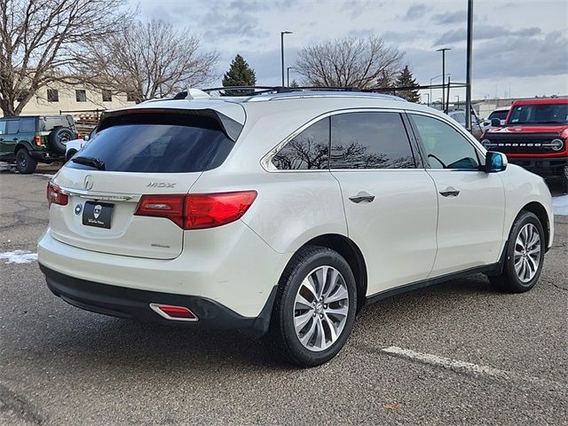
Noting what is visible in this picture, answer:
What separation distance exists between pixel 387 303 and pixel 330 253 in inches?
60.8

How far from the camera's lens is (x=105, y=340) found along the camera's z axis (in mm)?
4203

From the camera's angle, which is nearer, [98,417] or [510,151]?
[98,417]

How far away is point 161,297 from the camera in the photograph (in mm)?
3201

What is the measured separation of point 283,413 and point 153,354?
1.19 m

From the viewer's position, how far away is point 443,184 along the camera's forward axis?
4477 mm

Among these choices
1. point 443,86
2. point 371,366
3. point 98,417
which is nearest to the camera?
point 98,417

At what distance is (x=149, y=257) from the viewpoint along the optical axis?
326 centimetres

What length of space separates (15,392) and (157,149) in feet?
5.41

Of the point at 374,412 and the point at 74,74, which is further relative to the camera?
the point at 74,74

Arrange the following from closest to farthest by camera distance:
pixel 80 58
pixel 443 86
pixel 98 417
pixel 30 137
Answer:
pixel 98 417, pixel 443 86, pixel 30 137, pixel 80 58

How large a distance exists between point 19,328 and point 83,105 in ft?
191

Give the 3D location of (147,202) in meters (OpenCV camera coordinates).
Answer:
(-0.76, -0.06, 3.24)

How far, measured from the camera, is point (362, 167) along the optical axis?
4.02 metres

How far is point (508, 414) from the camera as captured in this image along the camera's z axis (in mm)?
3100

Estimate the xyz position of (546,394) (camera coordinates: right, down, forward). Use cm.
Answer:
(149, 103, 331)

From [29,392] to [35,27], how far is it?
1023 inches

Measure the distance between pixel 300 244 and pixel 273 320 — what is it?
0.48 m

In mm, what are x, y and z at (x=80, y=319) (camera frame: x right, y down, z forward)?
(-1629, 848, 4660)

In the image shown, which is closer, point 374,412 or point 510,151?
point 374,412

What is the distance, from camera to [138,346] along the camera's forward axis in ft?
13.4

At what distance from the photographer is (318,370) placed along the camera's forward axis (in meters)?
3.66

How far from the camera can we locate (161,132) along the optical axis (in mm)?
3561
